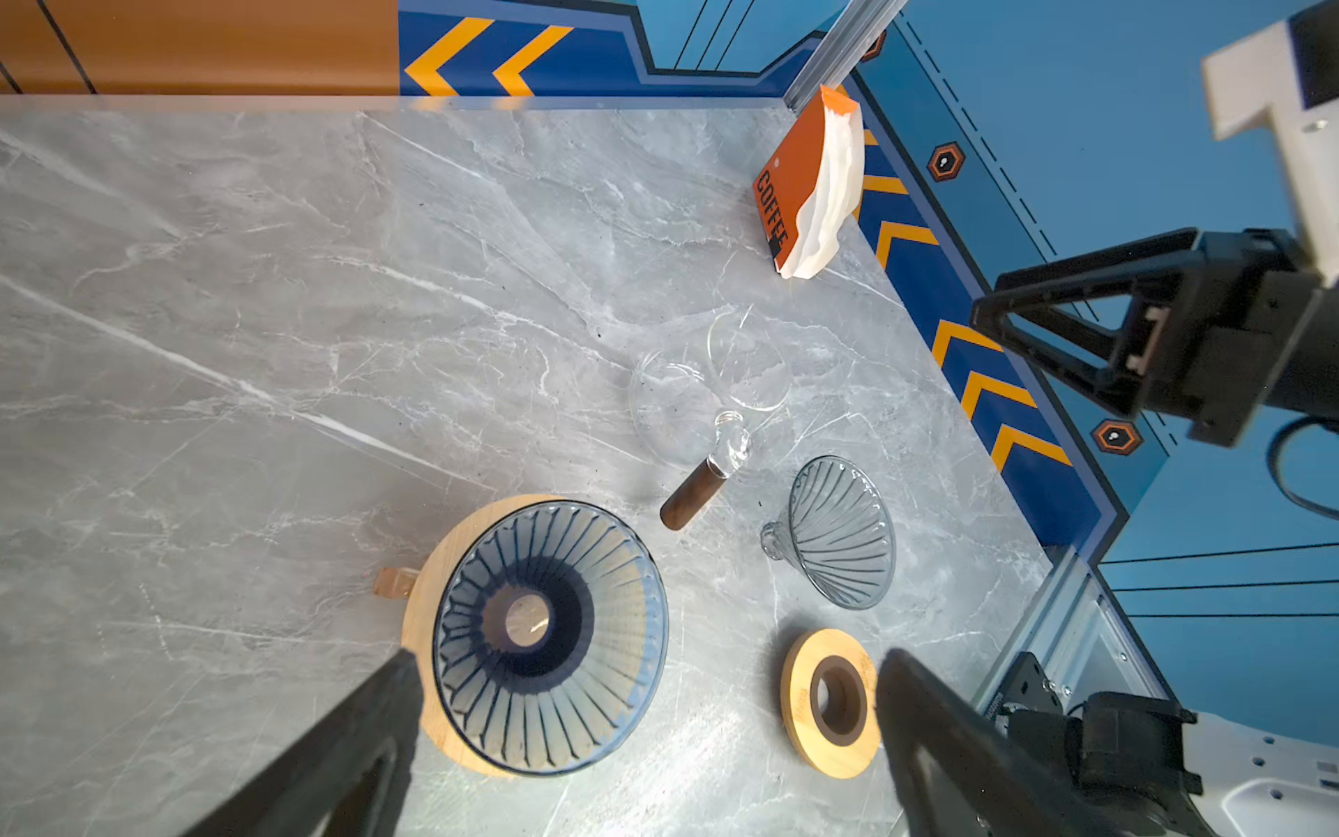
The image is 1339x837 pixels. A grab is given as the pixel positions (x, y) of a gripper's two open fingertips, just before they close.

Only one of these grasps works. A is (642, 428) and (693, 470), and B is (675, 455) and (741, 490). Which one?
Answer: B

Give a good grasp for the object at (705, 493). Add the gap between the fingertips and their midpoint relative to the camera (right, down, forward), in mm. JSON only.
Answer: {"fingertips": [[686, 458], [732, 482]], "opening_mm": 40, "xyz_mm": [41, 41, 338]}

